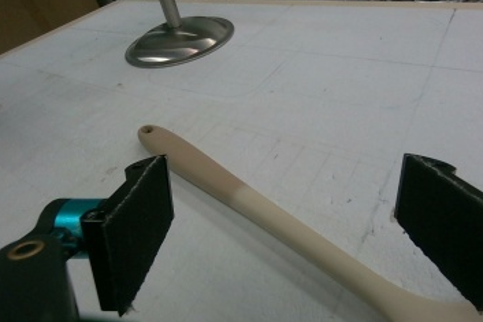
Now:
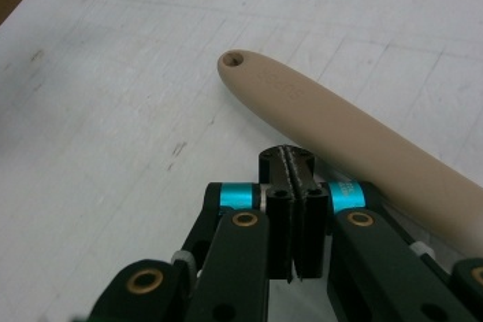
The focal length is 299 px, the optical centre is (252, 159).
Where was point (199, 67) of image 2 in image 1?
[133, 129]
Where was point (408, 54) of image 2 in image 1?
[244, 132]
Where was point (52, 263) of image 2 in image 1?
out of view
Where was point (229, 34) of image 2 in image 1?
[156, 114]
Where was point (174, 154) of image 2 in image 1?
[107, 173]
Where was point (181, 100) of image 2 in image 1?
[117, 145]
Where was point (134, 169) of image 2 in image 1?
[75, 181]
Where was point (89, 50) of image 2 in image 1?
[49, 110]
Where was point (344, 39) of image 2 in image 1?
[217, 123]
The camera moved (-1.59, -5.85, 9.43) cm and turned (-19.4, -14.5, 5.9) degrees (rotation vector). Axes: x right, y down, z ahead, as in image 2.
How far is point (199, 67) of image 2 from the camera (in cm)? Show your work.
In image 1: (133, 129)
Lens distortion: small
Without the rotation = (133, 129) rotated by (19.4, 14.5, -5.9) degrees = (201, 34)
Disparity in y = 34 − 67 = -33 px
Pixels from centre = 34 − 159 = -125 px
Depth = (focal length × move down − pixels from centre × move ahead) ÷ disparity = (299 × (-5.85) − (-125) × 9.43) ÷ (-33) = (-1749.15 − (-1178.75)) ÷ (-33) = -570.4 ÷ (-33) = 17.3 cm
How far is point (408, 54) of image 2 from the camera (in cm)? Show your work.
In image 1: (244, 132)
Lens distortion: small
Without the rotation = (244, 132) rotated by (19.4, 14.5, -5.9) degrees = (316, 17)
Disparity in x = 316 − 408 = -92 px
Pixels from centre = 316 − 252 = 64 px
Depth = (focal length × move right − pixels from centre × move ahead) ÷ disparity = (299 × (-1.59) − 64 × 9.43) ÷ (-92) = (-475.41 − 603.52) ÷ (-92) = -1078.93 ÷ (-92) = 11.7 cm
